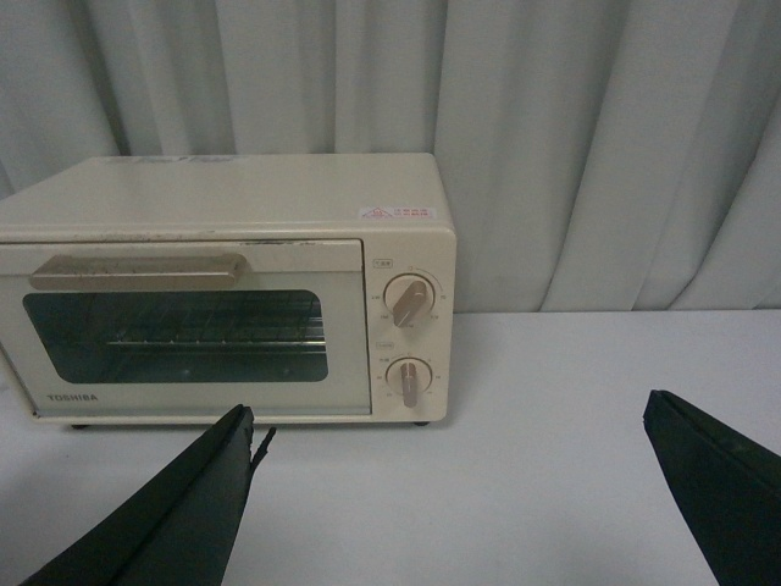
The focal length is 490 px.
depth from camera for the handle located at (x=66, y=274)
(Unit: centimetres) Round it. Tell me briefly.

About 31 cm.

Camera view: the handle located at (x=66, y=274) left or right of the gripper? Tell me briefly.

Pretty sure it's left.

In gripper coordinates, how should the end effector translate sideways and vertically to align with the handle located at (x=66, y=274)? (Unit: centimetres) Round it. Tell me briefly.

You'd move 22 cm left and 7 cm down.

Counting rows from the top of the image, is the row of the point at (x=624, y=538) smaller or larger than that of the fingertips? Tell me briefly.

The row number is larger for the point at (x=624, y=538).

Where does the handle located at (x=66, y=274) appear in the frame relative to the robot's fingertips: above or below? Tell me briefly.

In the frame, the handle located at (x=66, y=274) is above the robot's fingertips.

